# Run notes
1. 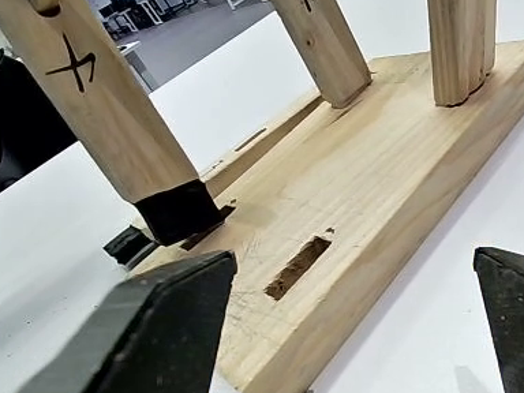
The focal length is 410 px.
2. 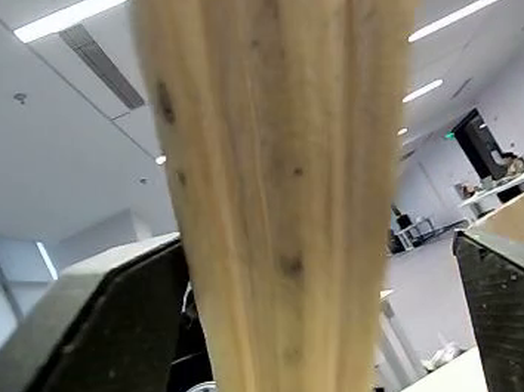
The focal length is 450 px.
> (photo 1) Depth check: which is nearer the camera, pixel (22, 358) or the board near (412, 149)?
Between pixel (22, 358) and the board near (412, 149), the lens is nearest to the board near (412, 149).
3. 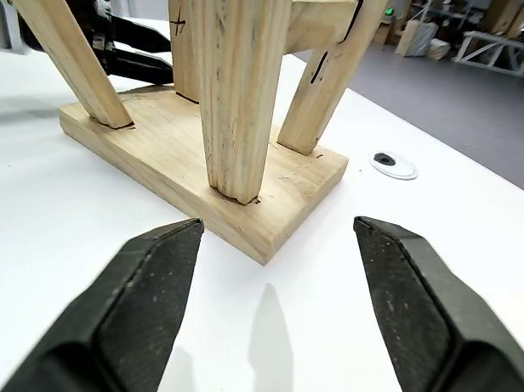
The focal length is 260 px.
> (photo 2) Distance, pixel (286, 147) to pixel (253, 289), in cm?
The 3D distance between pixel (286, 147) and pixel (253, 289) comes to 2.5cm.
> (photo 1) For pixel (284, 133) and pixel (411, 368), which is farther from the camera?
When pixel (284, 133) and pixel (411, 368) are compared by camera distance, the farther is pixel (284, 133).
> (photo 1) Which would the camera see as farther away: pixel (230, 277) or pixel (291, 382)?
Comparing pixel (230, 277) with pixel (291, 382), the object at greater depth is pixel (291, 382).
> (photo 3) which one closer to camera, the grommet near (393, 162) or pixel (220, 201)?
For the grommet near (393, 162) versus pixel (220, 201), closer to the camera is pixel (220, 201).
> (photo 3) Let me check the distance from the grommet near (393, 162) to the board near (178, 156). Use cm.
As the crow flies, the grommet near (393, 162) to the board near (178, 156) is 25.4cm.
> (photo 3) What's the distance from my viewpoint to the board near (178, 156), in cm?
In camera coordinates, the board near (178, 156) has a depth of 22.8cm.
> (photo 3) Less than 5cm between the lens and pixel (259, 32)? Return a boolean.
false
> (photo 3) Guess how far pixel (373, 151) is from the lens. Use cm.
The image puts pixel (373, 151) at a depth of 33.9cm.
